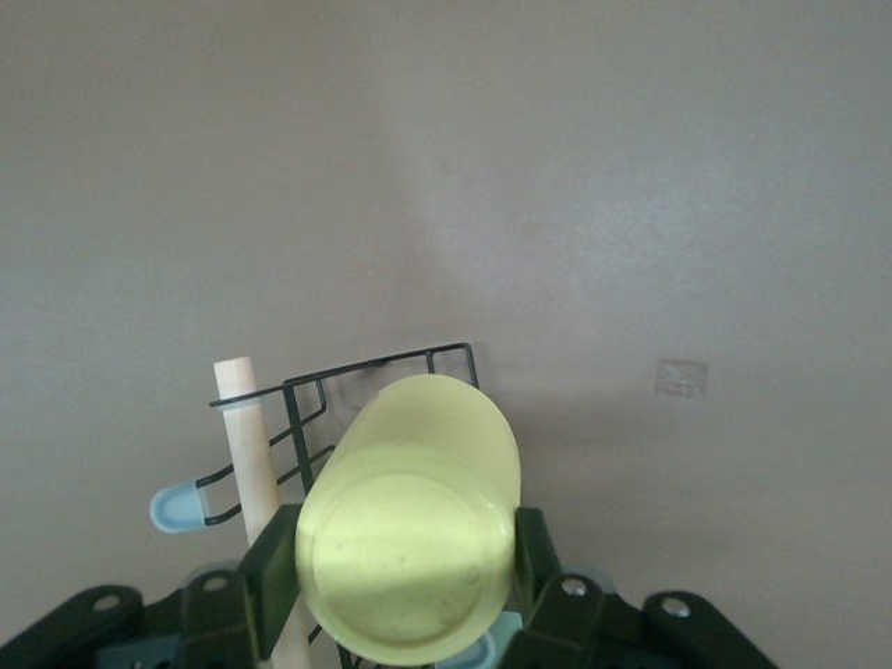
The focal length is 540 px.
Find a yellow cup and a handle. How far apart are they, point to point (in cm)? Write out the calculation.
Yellow cup: at (411, 519), depth ~ 12.9 cm
Handle: at (248, 448), depth ~ 19.0 cm
Gap across the image ~ 6.2 cm
Depth gap = 19.0 - 12.9 = 6.1 cm
Straight-line distance = sqrt(gap across the image**2 + depth gap**2) = sqrt(6.2**2 + 6.1**2) = 8.7 cm
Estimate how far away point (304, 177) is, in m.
0.368
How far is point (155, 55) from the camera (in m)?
0.384
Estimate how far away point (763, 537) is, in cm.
32.5
